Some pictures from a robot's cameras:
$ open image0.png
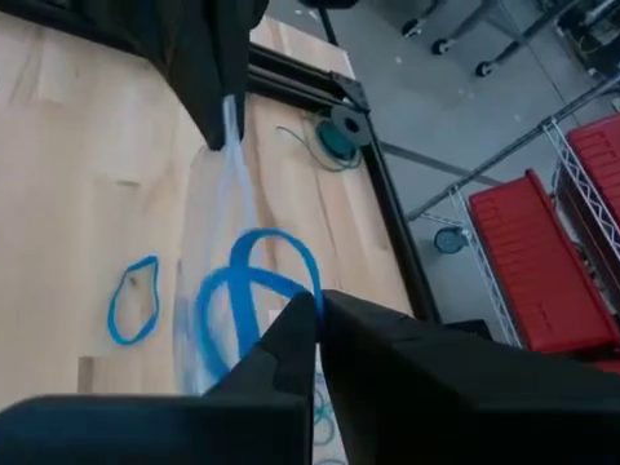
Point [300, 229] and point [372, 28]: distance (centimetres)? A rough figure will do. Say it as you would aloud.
Two hundred sixty-eight centimetres.
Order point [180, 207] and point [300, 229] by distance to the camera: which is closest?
Point [180, 207].
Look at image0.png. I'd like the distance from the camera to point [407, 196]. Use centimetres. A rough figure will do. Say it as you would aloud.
One hundred ninety-nine centimetres.
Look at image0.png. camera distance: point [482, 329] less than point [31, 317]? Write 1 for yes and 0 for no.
0
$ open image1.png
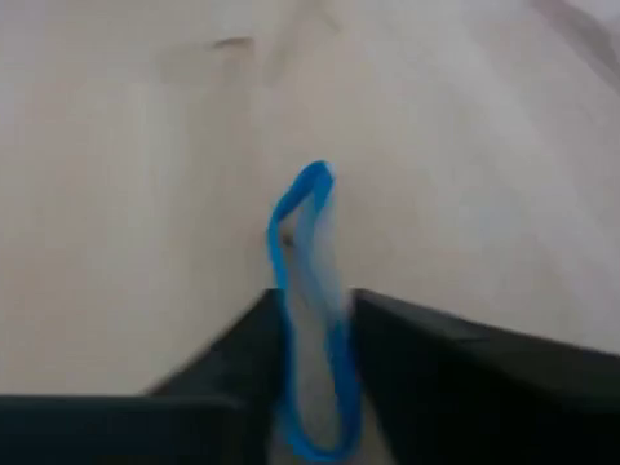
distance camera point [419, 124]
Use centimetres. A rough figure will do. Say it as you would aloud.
Fourteen centimetres.
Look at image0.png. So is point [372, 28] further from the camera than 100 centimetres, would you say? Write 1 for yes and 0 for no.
1
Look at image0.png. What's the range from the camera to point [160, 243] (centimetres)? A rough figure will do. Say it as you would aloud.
Thirty-five centimetres.
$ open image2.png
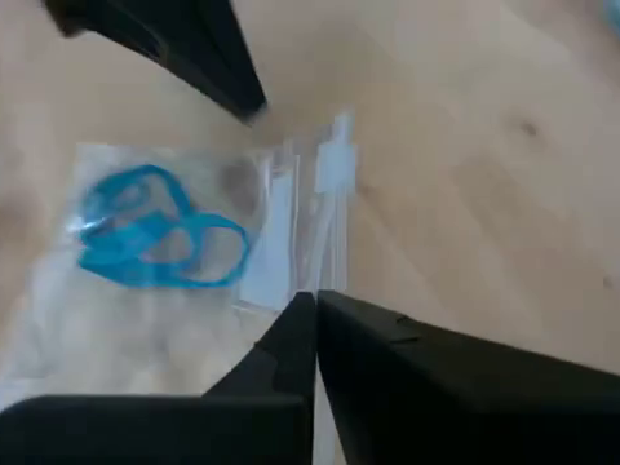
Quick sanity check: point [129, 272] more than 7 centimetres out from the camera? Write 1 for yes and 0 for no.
1
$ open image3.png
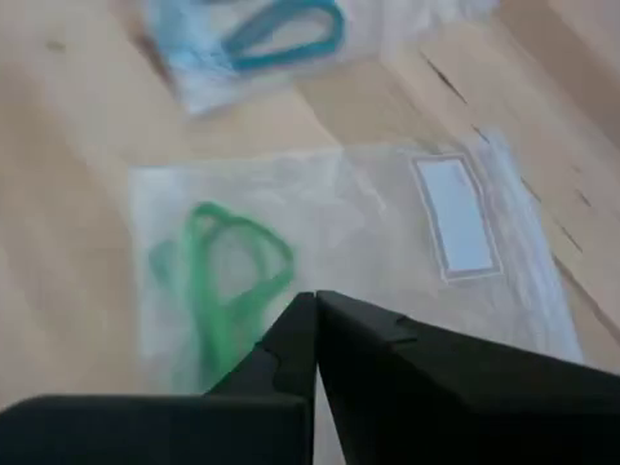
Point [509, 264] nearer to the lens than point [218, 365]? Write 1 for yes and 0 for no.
0
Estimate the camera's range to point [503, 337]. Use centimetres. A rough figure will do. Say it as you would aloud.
Seventeen centimetres.
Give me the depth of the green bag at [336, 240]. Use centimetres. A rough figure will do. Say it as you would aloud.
Seventeen centimetres.
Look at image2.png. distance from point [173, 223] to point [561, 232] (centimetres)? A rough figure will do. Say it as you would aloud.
Fourteen centimetres.
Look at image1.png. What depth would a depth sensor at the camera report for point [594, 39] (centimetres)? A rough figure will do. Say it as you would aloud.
Seventeen centimetres.
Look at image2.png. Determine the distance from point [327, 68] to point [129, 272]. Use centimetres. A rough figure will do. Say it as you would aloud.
Twelve centimetres.
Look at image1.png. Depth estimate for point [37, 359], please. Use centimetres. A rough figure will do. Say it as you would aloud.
Ten centimetres.
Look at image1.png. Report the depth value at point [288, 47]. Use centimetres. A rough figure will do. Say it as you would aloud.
Sixteen centimetres.
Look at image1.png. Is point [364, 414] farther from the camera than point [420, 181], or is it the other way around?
Point [420, 181].
